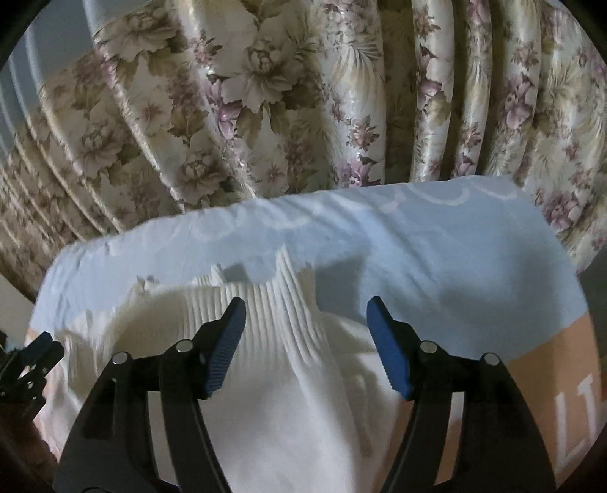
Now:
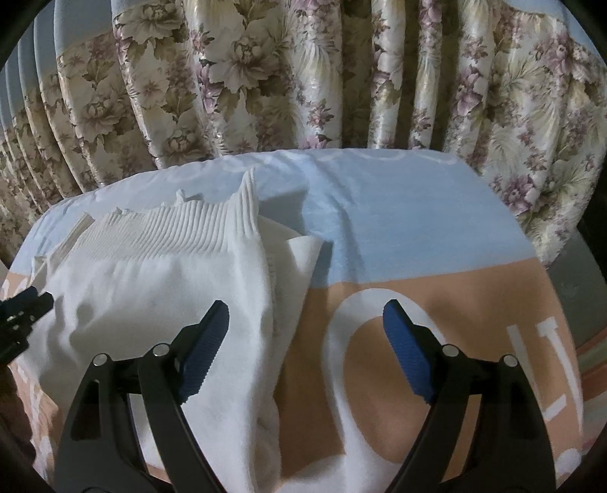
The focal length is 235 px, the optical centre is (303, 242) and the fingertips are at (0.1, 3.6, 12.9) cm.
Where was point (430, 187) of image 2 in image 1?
[503, 243]
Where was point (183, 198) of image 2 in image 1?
[220, 277]
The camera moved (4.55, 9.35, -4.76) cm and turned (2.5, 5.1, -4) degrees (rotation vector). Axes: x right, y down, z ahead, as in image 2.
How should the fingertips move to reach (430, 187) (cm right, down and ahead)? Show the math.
Match in image 1: (503, 243)
Lens distortion: too large to triangulate
Depth ≈ 26.3 cm
Right of the camera ≈ 16.2 cm
Down from the camera ≈ -7.1 cm
Offset = (right, down, depth) − fingertips = (16.2, -7.1, 26.3) − (0.1, 3.6, 12.9) = (16.1, -10.7, 13.4) cm
Between the fingers? no
